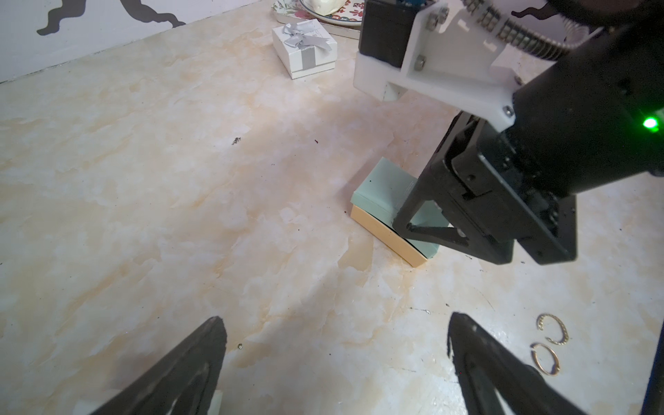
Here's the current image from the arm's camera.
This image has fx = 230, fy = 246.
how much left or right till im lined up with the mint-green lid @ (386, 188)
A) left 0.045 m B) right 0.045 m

B

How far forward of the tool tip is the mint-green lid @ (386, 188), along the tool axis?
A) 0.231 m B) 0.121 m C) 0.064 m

B

